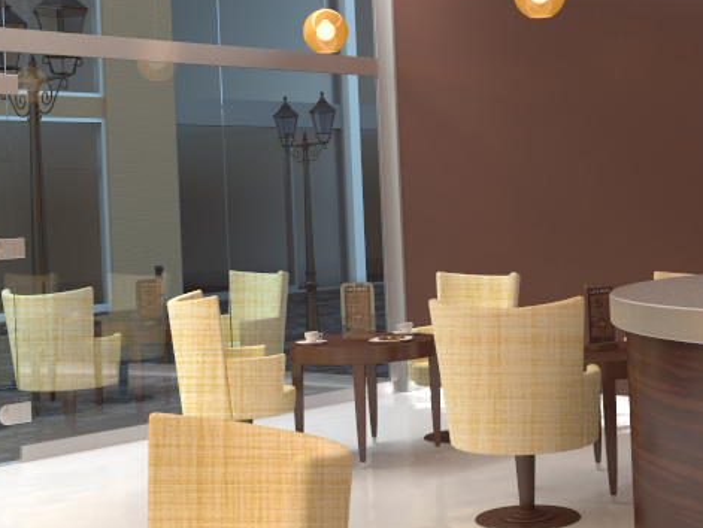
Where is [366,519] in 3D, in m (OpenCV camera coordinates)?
(0.07, 1.18, 6.20)

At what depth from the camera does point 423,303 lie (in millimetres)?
10339

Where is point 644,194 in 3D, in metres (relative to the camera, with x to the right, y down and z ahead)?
(1.95, -0.46, 8.71)

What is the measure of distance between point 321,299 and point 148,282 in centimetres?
155

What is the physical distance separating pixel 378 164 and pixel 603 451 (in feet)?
11.8

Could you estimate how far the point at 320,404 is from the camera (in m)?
9.94

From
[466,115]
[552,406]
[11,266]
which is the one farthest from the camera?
[466,115]

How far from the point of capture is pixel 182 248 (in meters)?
9.10

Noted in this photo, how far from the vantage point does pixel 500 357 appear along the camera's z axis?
18.5 ft

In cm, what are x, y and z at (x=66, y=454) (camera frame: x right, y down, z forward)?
(-176, 118, 848)

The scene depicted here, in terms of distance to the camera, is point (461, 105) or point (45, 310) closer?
point (45, 310)

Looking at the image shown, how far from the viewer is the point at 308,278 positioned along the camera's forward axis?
9.88 meters

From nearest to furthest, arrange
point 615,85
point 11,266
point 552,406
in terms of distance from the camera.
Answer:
point 552,406, point 11,266, point 615,85

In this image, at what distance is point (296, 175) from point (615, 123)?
2408 millimetres

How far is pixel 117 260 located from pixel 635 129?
352 centimetres

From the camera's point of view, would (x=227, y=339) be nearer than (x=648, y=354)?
No

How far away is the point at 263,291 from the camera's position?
9.58 metres

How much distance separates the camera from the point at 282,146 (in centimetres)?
971

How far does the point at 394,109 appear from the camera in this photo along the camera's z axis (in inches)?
409

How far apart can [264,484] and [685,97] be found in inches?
250

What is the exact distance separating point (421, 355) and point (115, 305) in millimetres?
2282

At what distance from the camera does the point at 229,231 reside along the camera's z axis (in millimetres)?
9373

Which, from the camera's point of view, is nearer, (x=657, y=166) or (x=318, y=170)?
(x=657, y=166)
